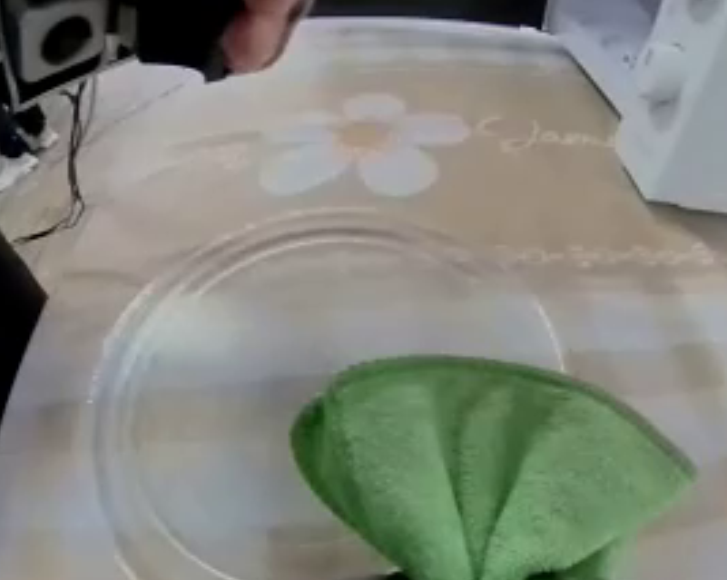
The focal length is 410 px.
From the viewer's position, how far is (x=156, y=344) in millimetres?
233

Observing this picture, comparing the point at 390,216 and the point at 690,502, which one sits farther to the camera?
the point at 390,216

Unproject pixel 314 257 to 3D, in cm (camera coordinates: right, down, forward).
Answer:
(-3.0, -2.0, 26.1)

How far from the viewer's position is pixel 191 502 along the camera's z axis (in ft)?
0.56

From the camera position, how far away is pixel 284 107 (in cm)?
41.1

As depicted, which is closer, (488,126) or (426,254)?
(426,254)

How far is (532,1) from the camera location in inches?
19.63

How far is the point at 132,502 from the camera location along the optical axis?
6.82 inches

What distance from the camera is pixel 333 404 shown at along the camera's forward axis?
0.387 feet

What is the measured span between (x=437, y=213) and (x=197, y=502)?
0.721 ft

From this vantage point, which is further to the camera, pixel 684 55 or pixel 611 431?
pixel 684 55

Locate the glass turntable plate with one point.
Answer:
[205,417]

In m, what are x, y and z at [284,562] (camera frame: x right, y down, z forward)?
(-0.037, 0.108, 0.148)

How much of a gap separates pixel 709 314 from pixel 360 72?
1.390 feet

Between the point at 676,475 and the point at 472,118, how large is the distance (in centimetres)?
35.4

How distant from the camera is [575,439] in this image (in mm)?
96

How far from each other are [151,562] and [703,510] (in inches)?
10.05

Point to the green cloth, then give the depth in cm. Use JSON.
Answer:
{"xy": [491, 458], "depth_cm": 10.0}

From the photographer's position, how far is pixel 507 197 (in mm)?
287
